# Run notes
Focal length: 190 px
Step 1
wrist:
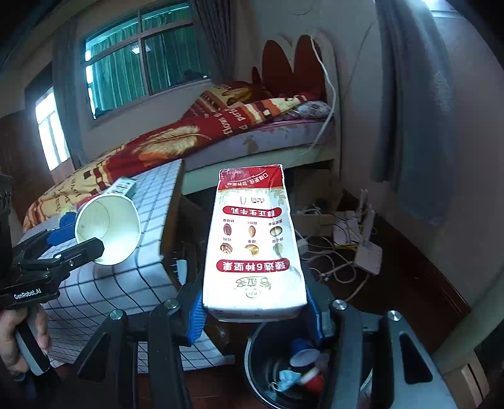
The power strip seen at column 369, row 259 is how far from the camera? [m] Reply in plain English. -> 0.630 m, roughly.
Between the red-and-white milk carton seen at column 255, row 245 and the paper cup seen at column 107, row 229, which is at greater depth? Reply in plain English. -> The paper cup.
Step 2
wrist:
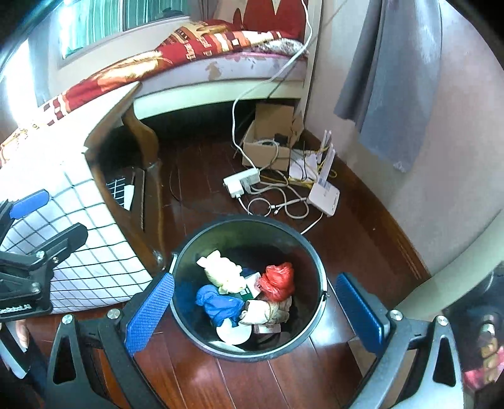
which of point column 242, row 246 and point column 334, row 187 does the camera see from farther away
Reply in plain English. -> That's point column 334, row 187.
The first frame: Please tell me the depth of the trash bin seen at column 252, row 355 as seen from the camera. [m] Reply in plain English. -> About 0.279 m from the camera.
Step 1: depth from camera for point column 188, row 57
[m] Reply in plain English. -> 1.572 m, roughly.
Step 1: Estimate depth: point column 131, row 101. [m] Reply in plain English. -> 1.556 m.
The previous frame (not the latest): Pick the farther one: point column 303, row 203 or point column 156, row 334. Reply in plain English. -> Point column 303, row 203, by depth.
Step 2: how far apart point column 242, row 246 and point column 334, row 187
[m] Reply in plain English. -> Around 0.502 m.
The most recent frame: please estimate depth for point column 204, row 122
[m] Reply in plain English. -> About 0.969 m from the camera.
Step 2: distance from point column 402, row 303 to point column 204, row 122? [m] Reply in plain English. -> It comes to 1.218 m.
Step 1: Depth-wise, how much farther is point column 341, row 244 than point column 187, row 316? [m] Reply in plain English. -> 0.668 m.
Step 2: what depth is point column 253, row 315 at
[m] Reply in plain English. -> The camera is 0.323 m from point column 253, row 315.
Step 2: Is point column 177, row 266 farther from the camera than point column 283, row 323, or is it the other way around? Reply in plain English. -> It's point column 283, row 323.
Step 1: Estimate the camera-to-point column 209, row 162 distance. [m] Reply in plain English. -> Looks like 0.748 m.
